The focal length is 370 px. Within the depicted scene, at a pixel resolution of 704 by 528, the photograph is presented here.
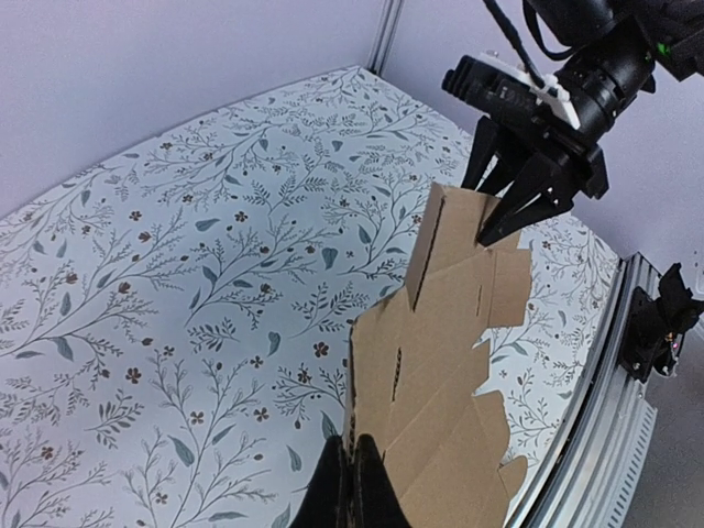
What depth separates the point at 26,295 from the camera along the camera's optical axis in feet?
1.087

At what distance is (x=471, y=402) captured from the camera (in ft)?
1.107

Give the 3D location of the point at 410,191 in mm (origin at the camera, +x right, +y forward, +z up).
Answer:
(95, 563, 101)

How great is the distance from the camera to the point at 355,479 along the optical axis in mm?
72

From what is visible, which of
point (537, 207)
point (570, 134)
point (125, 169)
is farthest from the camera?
point (125, 169)

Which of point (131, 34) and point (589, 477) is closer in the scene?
point (589, 477)

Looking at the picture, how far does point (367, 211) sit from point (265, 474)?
0.357m

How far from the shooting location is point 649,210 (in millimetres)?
575

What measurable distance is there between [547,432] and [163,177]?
60.3cm

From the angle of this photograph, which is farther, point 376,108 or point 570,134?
point 376,108

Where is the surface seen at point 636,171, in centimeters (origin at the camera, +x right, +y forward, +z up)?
(54.8, 55.7, 16.6)

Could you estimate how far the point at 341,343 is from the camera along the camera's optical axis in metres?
0.395

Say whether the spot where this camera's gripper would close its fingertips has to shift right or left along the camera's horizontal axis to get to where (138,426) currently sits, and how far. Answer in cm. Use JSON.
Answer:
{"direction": "left", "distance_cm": 20.1}

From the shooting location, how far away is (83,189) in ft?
1.430

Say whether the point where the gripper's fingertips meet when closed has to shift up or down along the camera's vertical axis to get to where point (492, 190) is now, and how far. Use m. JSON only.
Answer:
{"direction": "up", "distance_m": 0.102}

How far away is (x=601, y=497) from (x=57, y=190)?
83.7 centimetres

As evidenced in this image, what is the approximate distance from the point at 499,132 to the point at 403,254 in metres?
0.262

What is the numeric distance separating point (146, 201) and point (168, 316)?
176 mm

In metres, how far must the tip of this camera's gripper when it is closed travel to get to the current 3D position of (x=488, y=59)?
0.186

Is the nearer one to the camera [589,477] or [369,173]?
[589,477]

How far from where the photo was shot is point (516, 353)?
0.431 m

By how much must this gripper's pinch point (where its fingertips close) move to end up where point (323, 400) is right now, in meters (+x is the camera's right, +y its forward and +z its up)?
(-0.025, 0.262, -0.089)

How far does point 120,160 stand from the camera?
482mm

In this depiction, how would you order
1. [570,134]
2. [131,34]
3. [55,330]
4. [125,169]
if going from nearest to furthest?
[570,134]
[55,330]
[131,34]
[125,169]

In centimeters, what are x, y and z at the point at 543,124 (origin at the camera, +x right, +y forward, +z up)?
(12.9, 21.5, 8.8)

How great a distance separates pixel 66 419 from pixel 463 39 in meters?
0.894

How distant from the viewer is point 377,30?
755 millimetres
